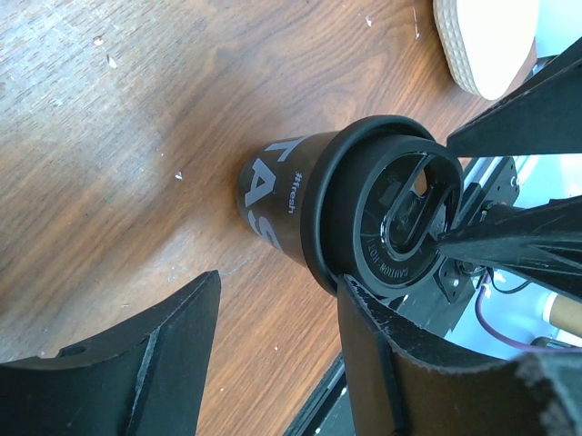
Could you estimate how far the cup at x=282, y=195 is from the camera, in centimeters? Approximately 16.6 cm.
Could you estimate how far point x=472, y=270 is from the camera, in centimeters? Approximately 43.1 cm.
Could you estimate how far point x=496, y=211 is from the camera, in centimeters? Approximately 43.3 cm.
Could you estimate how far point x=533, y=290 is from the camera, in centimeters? Approximately 60.6 cm.
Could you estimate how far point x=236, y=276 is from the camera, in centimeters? Approximately 23.8 cm.
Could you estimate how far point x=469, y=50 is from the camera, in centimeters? Approximately 29.8 cm.
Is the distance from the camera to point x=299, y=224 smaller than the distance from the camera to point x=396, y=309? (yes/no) Yes.
